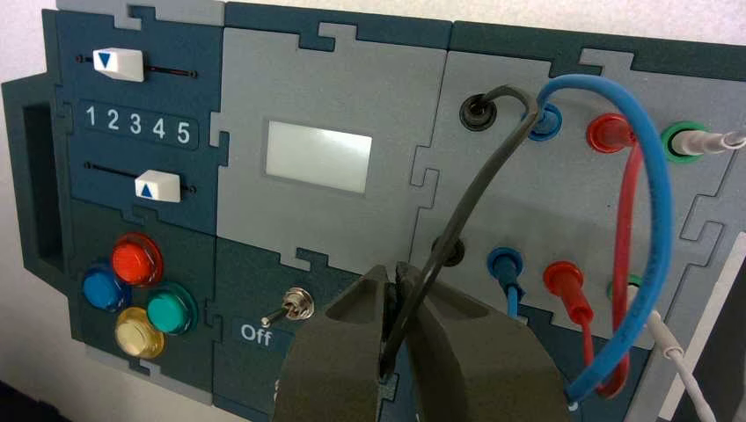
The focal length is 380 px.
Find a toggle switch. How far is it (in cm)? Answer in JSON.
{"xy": [117, 61], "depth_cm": 16.9}
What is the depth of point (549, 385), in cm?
7.1
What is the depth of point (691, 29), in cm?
12.3
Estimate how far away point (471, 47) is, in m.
0.14
